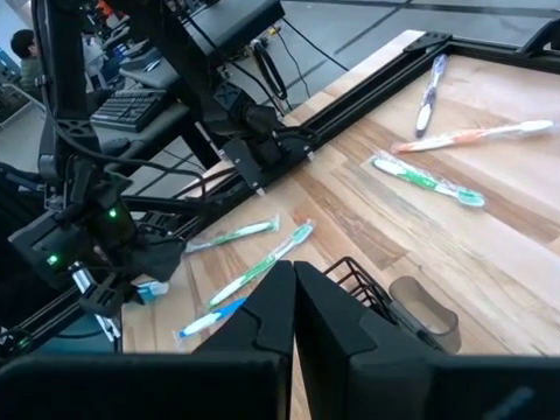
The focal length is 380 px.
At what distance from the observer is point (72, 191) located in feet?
1.323

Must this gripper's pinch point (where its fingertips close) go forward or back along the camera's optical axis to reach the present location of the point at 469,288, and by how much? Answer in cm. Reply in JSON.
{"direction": "forward", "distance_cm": 27.4}

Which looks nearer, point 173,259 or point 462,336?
point 462,336

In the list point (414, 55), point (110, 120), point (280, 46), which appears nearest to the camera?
point (414, 55)

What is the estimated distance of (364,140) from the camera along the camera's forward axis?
2.062ft

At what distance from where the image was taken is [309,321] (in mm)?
84

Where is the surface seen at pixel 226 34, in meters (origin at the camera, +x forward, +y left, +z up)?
(1.004, 0.143, 0.469)

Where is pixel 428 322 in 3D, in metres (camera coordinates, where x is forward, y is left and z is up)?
(0.283, -0.108, -0.082)

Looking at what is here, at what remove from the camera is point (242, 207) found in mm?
661

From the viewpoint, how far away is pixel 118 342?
566 millimetres

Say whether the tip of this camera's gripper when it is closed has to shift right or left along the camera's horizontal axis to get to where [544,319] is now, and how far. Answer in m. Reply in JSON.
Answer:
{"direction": "right", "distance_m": 0.222}

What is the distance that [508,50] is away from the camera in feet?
1.932

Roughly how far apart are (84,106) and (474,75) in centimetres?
57.0

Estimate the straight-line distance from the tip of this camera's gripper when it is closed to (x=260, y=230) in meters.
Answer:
0.480

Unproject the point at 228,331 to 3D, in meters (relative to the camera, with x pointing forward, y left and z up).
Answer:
(0.065, 0.009, -0.021)

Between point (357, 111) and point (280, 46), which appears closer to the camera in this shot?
point (357, 111)

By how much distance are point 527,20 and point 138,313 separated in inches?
100.53

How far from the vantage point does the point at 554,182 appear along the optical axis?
0.421 metres

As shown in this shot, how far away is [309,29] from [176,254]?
3674 millimetres

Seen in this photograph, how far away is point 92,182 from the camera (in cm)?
41.9

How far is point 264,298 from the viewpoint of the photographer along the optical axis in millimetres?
80

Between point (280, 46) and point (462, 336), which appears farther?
point (280, 46)

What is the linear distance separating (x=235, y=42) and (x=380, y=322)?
3.484 ft

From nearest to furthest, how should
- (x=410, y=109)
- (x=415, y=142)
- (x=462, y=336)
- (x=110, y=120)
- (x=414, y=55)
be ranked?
(x=462, y=336) → (x=415, y=142) → (x=410, y=109) → (x=414, y=55) → (x=110, y=120)

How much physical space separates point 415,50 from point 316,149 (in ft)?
0.860

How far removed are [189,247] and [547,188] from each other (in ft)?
1.649

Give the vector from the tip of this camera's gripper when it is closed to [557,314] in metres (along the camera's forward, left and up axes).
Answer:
(0.225, -0.231, -0.070)
